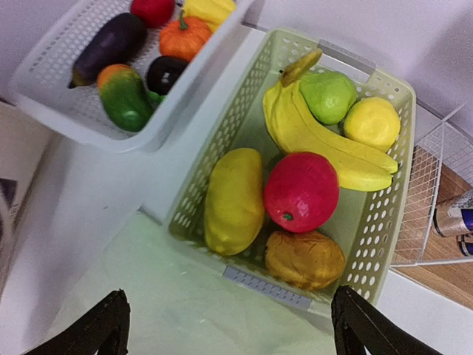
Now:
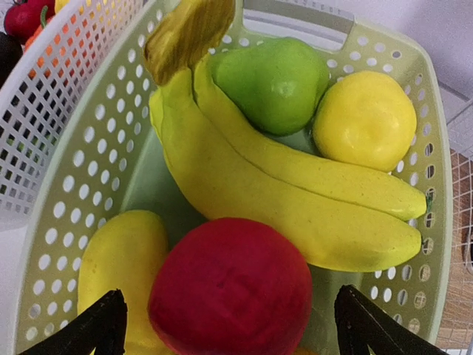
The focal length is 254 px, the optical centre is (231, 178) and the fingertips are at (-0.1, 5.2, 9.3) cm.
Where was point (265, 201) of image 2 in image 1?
[318, 151]
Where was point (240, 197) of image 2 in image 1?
[308, 146]
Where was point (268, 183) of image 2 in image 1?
[320, 144]
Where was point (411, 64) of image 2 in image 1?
[404, 97]
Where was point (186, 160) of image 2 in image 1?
[284, 124]
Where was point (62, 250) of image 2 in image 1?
[210, 158]
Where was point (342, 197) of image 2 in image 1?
[355, 155]
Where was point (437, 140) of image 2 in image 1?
[408, 138]
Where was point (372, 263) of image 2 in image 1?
[367, 184]
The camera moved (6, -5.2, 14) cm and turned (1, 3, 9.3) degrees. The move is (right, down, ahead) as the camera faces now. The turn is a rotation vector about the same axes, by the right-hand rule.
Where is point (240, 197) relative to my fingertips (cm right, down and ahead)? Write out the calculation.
Same point in image 1: (308, 146)
Lens distortion: small
With the camera's turn undone = (308, 146) rotated by (-1, -3, -9.3) degrees = (288, 140)
Shift in y = 140 − 197 = -57 px
Pixels from centre = 140 − 178 = -38 px
Depth = (focal length × move down − pixels from centre × move ahead) ÷ shift = (254 × (-5.2) − (-38) × 14) ÷ (-57) = (-1320.8 − (-532)) ÷ (-57) = -788.8 ÷ (-57) = 13.8 cm
Right of the camera = (x − centre x) × depth ÷ focal length = (240 − 231) × 13.8 ÷ 254 = 0.5 cm
Down from the camera = (y − centre y) × depth ÷ focal length = (197 − 178) × 13.8 ÷ 254 = 1.0 cm
Offset = (right, down, depth) − fingertips = (0.5, 1.0, 13.8) − (-0.1, 5.2, 9.3) = (0.6, -4.2, 4.5) cm
Between the fingers? no
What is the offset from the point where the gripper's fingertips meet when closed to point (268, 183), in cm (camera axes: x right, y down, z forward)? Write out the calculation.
Same point in image 1: (320, 144)
Lens distortion: too large to triangulate
Estimated depth ≈ 13.5 cm
Right of the camera = (x − centre x) × depth ÷ focal length = (268 − 231) × 13.5 ÷ 254 = 2.0 cm
Down from the camera = (y − centre y) × depth ÷ focal length = (183 − 178) × 13.5 ÷ 254 = 0.3 cm
Offset = (right, down, depth) − fingertips = (2.0, 0.3, 13.5) − (-0.1, 5.2, 9.3) = (2.1, -4.9, 4.2) cm
Between the fingers? no
